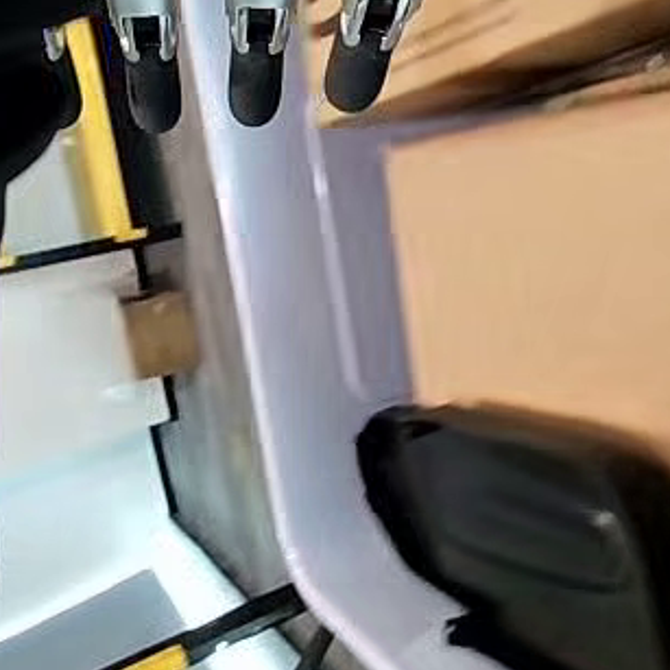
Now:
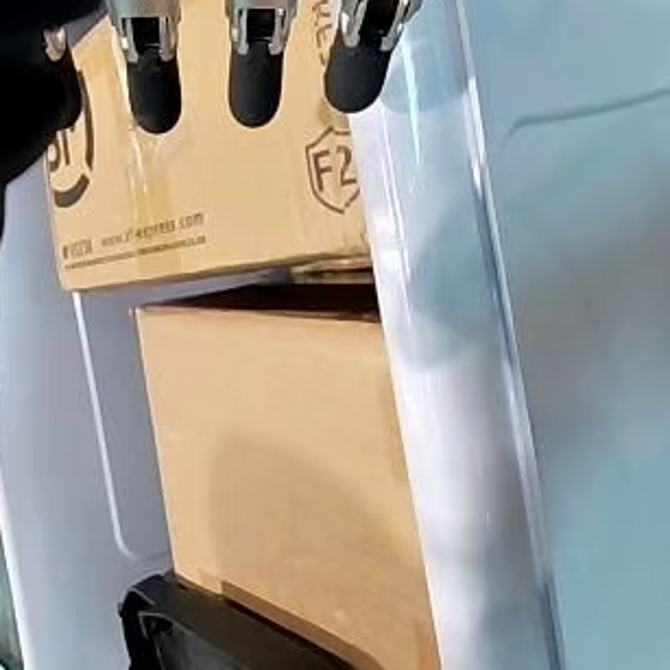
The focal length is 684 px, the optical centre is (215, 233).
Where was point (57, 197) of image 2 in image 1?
[317, 29]
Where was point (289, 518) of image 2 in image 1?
[571, 318]
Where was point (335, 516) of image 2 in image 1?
[635, 305]
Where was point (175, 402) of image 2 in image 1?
[429, 225]
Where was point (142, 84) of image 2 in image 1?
on the gripper
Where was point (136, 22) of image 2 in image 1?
on the gripper
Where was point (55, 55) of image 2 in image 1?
on the gripper
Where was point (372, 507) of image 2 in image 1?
out of view
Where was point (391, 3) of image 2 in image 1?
on the gripper
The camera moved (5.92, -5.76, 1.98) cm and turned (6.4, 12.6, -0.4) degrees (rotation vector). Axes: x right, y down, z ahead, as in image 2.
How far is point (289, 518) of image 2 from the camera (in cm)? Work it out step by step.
Match in image 1: (571, 318)
Lens distortion: small
Without the rotation = (571, 318) rotated by (-6.4, -12.6, 0.4) degrees = (401, 389)
Disparity in y = 389 - 518 = -129 px
Pixels from centre = 389 - 233 = 156 px
Depth = (focal length · move down - pixels from centre · move ahead) / disparity = (684 · (-5.76) - 156 · 1.98) / (-129) = (-3939.84 - 308.88) / (-129) = -4248.72 / (-129) = 32.9 cm
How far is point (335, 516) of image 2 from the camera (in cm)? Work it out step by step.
Match in image 1: (635, 305)
Lens distortion: small
Without the rotation = (635, 305) rotated by (-6.4, -12.6, 0.4) degrees = (454, 375)
Disparity in y = 375 - 516 = -141 px
Pixels from centre = 375 - 233 = 142 px
Depth = (focal length · move down - pixels from centre · move ahead) / disparity = (684 · (-5.76) - 142 · 1.98) / (-141) = (-3939.84 - 281.16) / (-141) = -4221 / (-141) = 29.9 cm
